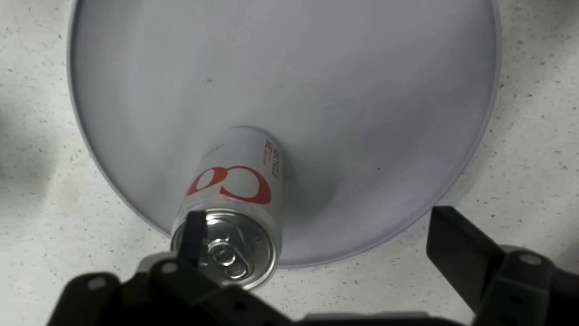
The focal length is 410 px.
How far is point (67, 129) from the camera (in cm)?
29.3
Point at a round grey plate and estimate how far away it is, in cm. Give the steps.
Location: (343, 63)
Edges: (80, 123), (486, 123)
Size in pixels = 486 − 80 = 406 px
Physical size ≈ 26.3 cm
Depth = focal length × physical size / size in pixels = 410 × 26.3 / 406 = 26.6 cm
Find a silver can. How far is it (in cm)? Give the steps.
Location: (235, 187)
Edges: (189, 187), (282, 224)
Size in pixels = √((282 − 189)² + (224 − 187)²) = 100 px
Physical size ≈ 5.1 cm
Depth = focal length × physical size / size in pixels = 410 × 5.1 / 100 = 20.9 cm
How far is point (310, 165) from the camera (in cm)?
28.5
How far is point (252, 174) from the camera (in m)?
0.218
